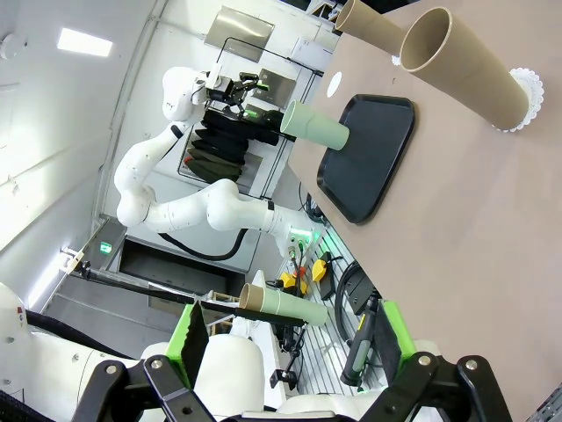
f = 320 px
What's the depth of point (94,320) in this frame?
3.060 m, roughly.
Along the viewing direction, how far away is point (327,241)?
Depth: 1.041 m.
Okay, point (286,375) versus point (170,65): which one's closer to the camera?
Looks like point (286,375).
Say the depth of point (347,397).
I'd estimate 0.449 m.
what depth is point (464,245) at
It's roughly 0.354 m from the lens.
